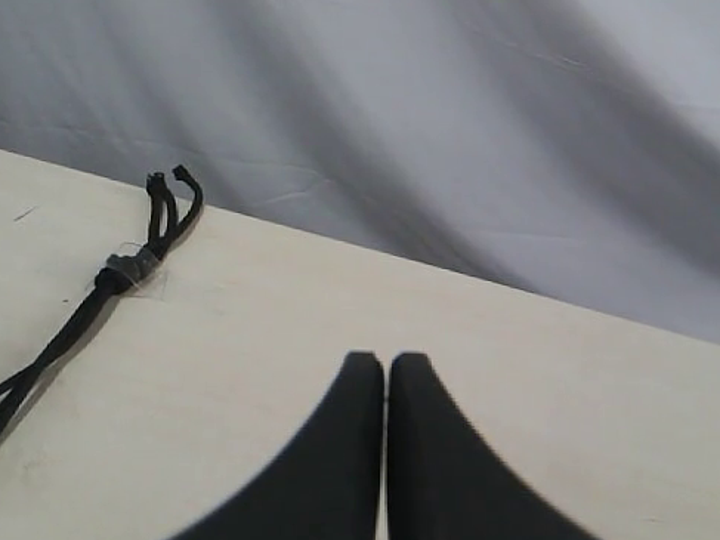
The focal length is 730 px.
Say which is nearer to the lens: the point at 714,12 or the point at 90,167. -> The point at 714,12, it seems.
Say which is nearer to the lens: the point at 417,425 or the point at 87,463. -> The point at 417,425, it seems.
Say which is nearer to the lens: the point at 611,333 or the point at 61,34. -> The point at 611,333, it seems.
Checking: how far is the point at 464,327 from my camera right now? -> Roughly 57.5 centimeters.
